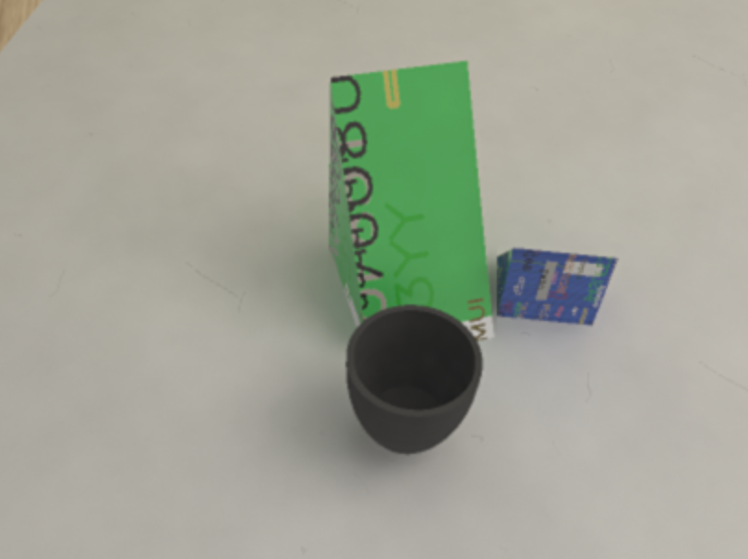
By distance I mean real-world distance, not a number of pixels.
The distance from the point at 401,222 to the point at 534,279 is 2 inches.
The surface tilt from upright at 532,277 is 0 deg.
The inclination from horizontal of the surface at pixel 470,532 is 0 deg.
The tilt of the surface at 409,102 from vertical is 37 deg.
